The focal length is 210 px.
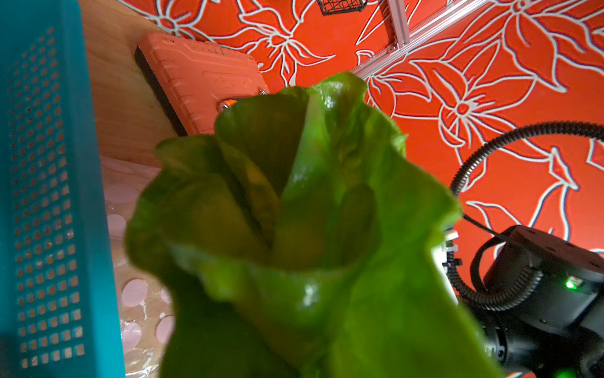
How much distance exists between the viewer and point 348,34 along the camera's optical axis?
22.05 inches

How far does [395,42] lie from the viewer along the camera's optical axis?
0.61 m

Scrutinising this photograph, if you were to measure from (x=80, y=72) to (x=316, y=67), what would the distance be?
560 millimetres

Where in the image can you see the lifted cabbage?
[294,229]

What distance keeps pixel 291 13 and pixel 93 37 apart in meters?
0.35

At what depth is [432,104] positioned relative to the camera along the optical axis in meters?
0.59

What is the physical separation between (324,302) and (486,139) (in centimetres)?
64.8

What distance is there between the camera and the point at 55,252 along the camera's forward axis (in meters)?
0.16

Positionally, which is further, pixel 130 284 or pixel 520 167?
pixel 520 167

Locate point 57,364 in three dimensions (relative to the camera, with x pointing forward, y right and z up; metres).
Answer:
(0.147, -0.172, -0.118)

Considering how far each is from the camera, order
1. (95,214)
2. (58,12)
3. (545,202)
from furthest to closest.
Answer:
(545,202), (58,12), (95,214)

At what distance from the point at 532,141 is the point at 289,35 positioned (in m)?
0.61

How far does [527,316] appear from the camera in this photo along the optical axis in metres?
0.17

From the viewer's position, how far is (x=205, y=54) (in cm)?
38.2

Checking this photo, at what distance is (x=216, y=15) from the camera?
421 millimetres

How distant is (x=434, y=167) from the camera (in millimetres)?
579

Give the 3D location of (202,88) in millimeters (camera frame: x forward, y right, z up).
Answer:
(352, -172, 147)

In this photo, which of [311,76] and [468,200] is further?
[311,76]
